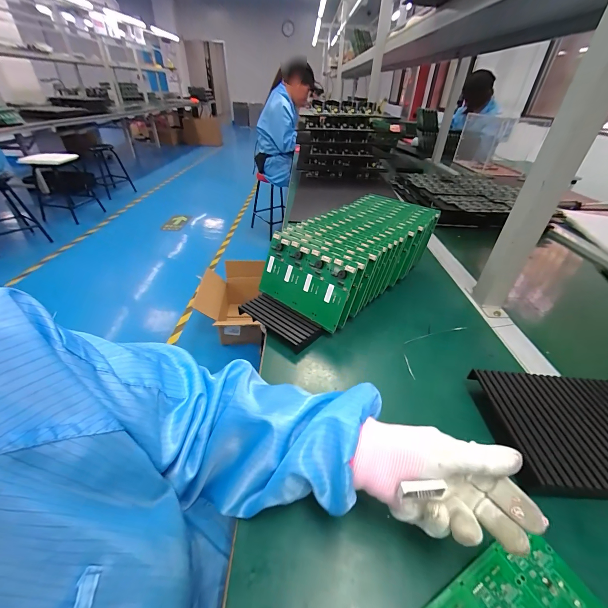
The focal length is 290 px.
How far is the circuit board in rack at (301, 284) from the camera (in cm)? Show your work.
Endpoints: (269, 249), (352, 299)
True size ≈ 16.8 cm
Apparent size = √((352 - 269)² + (299 - 249)²) = 97 px
Depth = focal length × true size / apparent size = 290 × 16.8 / 97 = 50.2 cm
